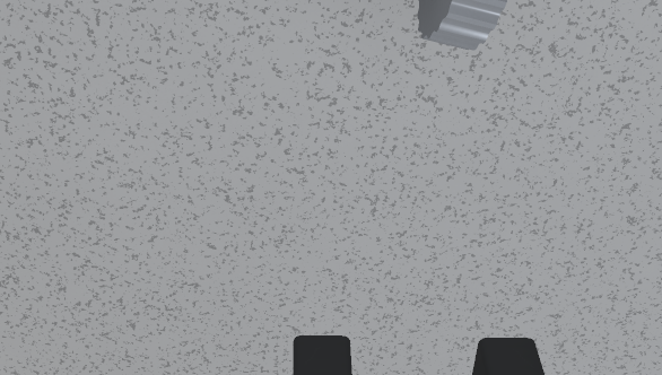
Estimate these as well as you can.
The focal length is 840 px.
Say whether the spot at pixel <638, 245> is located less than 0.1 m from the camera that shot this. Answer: no
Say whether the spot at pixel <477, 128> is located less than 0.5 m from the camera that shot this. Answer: yes
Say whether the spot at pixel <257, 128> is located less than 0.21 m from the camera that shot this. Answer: no
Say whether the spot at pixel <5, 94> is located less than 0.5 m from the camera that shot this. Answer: yes
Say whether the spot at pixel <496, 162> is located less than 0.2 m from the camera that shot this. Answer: no
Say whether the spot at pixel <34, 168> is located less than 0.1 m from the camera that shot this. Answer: no
